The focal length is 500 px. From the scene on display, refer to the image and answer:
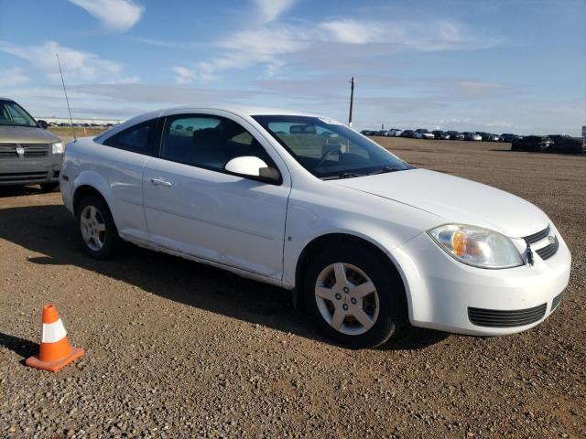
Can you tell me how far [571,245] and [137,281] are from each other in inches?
208

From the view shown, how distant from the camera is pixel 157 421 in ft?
8.67

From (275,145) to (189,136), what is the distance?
1.02 metres

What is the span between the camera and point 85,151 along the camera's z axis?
17.6 feet

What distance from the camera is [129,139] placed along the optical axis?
16.6 feet

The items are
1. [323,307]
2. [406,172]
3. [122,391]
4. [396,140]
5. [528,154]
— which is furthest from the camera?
[396,140]

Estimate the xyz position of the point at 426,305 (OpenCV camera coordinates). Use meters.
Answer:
(0.84, 0.54, 3.18)

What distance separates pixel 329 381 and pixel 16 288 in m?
3.09

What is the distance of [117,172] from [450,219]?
3.25 m

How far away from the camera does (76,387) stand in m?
2.94

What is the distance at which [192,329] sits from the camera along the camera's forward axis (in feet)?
12.3

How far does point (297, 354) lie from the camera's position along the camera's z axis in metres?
3.42

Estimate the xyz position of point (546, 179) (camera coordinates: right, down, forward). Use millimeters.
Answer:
(7711, -1213, 15344)

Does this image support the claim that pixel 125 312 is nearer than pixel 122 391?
No

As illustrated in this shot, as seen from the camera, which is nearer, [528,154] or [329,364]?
[329,364]

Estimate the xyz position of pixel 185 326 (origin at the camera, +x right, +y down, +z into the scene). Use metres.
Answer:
(-0.81, 0.81, 3.81)

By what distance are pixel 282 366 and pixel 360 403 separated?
23.8 inches

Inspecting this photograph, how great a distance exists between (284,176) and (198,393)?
1670mm

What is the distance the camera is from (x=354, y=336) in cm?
348

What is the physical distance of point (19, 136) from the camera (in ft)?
28.5

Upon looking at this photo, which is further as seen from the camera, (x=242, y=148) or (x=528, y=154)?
(x=528, y=154)

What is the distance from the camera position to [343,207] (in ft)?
11.3

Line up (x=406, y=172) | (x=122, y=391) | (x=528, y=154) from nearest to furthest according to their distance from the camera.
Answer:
(x=122, y=391)
(x=406, y=172)
(x=528, y=154)
